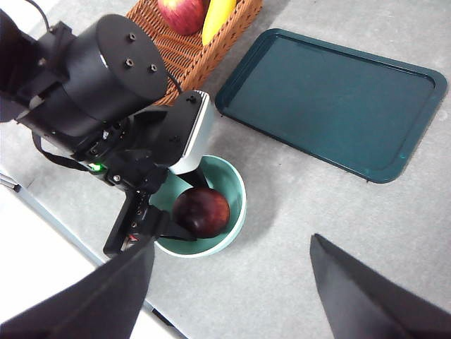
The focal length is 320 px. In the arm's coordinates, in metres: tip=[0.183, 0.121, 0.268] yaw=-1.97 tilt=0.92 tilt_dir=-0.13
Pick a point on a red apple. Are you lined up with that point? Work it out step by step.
Red apple: at (201, 210)
Where the gripper would land if lowered straight down: (306, 309)
Gap right in the image ≈ -0.090 m
Gap up in the image ≈ 0.089 m
Image right, in the arm's axes = (cos(yaw), sin(yaw)) = (cos(-1.97), sin(-1.97)) = (-0.389, -0.921)
Image up, in the arm's axes = (-sin(yaw), cos(yaw)) = (0.921, -0.389)
Move = gap right × image right + gap up × image up = -0.090 × (-0.389, -0.921) + 0.089 × (0.921, -0.389) = (0.117, 0.048) m
Target = tip + move = (0.183, 0.121) + (0.117, 0.048) = (0.300, 0.169) m
Distance to move = √(0.117² + 0.048²) = 0.126 m
Lined up (within 0.02 m)? 0.126 ≥ 0.02, so no
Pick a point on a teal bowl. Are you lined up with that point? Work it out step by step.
Teal bowl: at (223, 176)
Where the gripper would land if lowered straight down: (306, 309)
Gap right in the image ≈ -0.077 m
Gap up in the image ≈ 0.140 m
Image right, in the arm's axes = (cos(yaw), sin(yaw)) = (cos(-1.97), sin(-1.97)) = (-0.389, -0.921)
Image up, in the arm's axes = (-sin(yaw), cos(yaw)) = (0.921, -0.389)
Move = gap right × image right + gap up × image up = -0.077 × (-0.389, -0.921) + 0.140 × (0.921, -0.389) = (0.159, 0.016) m
Target = tip + move = (0.183, 0.121) + (0.159, 0.016) = (0.342, 0.137) m
Distance to move = √(0.159² + 0.016²) = 0.160 m
Lined up (within 0.02 m)? 0.160 ≥ 0.02, so no
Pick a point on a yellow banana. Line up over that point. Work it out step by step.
Yellow banana: at (210, 30)
Where the gripper would land if lowered straight down: (306, 309)
Gap right in the image ≈ -0.093 m
Gap up in the image ≈ 0.373 m
Image right, in the arm's axes = (cos(yaw), sin(yaw)) = (cos(-1.97), sin(-1.97)) = (-0.389, -0.921)
Image up, in the arm's axes = (-sin(yaw), cos(yaw)) = (0.921, -0.389)
Move = gap right × image right + gap up × image up = -0.093 × (-0.389, -0.921) + 0.373 × (0.921, -0.389) = (0.380, -0.059) m
Target = tip + move = (0.183, 0.121) + (0.380, -0.059) = (0.563, 0.062) m
Distance to move = √(0.380² + (-0.059)²) = 0.385 m
Lined up before the move (within 0.02 m)? 0.385 ≥ 0.02, so no
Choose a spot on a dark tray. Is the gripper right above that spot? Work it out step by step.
Dark tray: at (354, 109)
Where the gripper would land if lowered straight down: (306, 309)
Gap right in the image ≈ 0.085 m
Gap up in the image ≈ 0.229 m
Image right, in the arm's axes = (cos(yaw), sin(yaw)) = (cos(-1.97), sin(-1.97)) = (-0.389, -0.921)
Image up, in the arm's axes = (-sin(yaw), cos(yaw)) = (0.921, -0.389)
Move = gap right × image right + gap up × image up = 0.085 × (-0.389, -0.921) + 0.229 × (0.921, -0.389) = (0.178, -0.167) m
Target = tip + move = (0.183, 0.121) + (0.178, -0.167) = (0.361, -0.046) m
Distance to move = √(0.178² + (-0.167)²) = 0.244 m
Lined up (within 0.02 m)? 0.244 ≥ 0.02, so no
